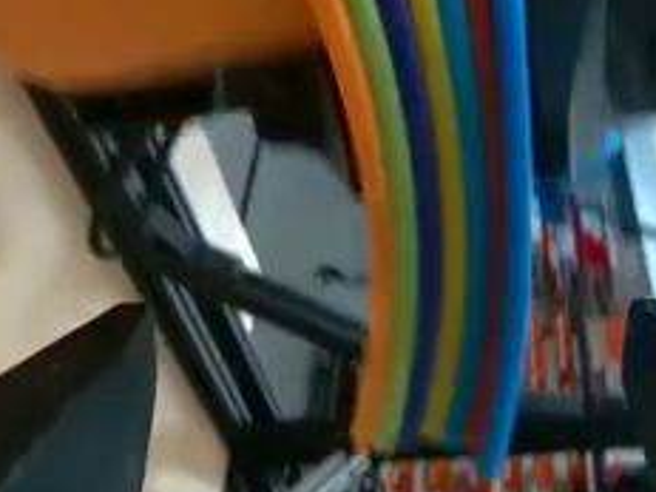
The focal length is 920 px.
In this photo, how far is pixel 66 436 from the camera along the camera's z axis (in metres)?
0.07

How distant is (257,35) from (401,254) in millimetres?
33

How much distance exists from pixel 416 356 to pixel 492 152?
31 millimetres

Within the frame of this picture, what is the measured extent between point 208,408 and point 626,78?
1.726 ft

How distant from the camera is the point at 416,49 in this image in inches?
4.05

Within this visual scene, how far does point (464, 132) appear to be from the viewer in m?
0.11

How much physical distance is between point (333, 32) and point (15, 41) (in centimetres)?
3.9

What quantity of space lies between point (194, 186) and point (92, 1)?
0.52 metres

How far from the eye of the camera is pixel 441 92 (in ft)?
0.35

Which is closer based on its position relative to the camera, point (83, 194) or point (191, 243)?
point (83, 194)

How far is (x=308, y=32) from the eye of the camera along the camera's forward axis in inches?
4.14

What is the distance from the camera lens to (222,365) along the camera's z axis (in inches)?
25.44

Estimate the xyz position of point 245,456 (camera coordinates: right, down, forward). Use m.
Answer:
(-0.063, 0.157, 0.706)

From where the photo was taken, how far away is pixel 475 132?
0.11 meters

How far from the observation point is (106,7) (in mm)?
104

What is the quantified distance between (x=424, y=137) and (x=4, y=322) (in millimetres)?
351

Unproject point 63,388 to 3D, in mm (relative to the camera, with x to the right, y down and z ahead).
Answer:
(-23, 12, 80)

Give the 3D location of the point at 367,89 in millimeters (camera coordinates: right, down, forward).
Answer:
(4, -18, 104)

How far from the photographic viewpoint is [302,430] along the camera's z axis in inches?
27.31
